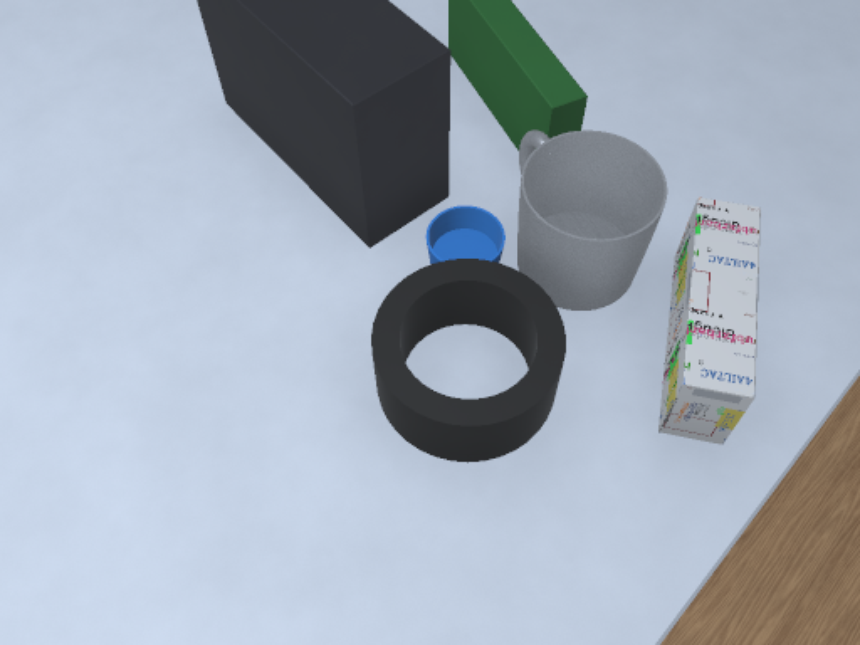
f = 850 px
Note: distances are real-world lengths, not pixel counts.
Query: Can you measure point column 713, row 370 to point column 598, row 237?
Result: ~14.5 cm
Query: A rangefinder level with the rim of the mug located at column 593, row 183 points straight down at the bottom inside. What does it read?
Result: ~7.1 cm
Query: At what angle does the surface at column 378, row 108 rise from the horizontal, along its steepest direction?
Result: ~90 deg
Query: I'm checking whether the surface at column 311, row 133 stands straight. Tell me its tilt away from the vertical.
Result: ~0 deg
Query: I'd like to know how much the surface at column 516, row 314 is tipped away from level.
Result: ~90 deg
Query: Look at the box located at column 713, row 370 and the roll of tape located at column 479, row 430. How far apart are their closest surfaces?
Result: ~6.1 cm
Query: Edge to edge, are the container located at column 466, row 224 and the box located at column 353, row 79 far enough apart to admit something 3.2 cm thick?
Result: Nope
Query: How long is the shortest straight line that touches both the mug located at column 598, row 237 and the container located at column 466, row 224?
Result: ~0.8 cm
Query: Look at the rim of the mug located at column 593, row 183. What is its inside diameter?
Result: ~8.0 cm
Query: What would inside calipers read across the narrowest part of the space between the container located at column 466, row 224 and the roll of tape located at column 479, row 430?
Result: ~1.1 cm
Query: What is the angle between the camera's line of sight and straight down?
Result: ~32 deg
